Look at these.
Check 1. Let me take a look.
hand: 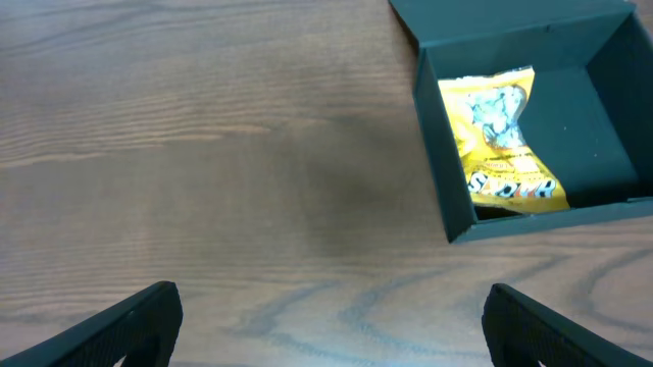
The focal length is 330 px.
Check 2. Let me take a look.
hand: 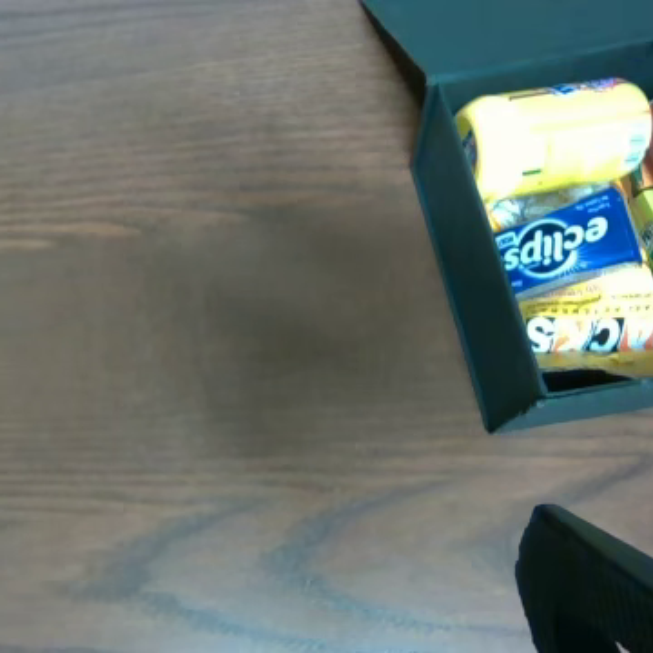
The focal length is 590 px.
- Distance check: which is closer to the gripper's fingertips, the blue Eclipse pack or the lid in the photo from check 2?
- The blue Eclipse pack
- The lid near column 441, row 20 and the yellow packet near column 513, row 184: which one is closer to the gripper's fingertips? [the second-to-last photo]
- The yellow packet
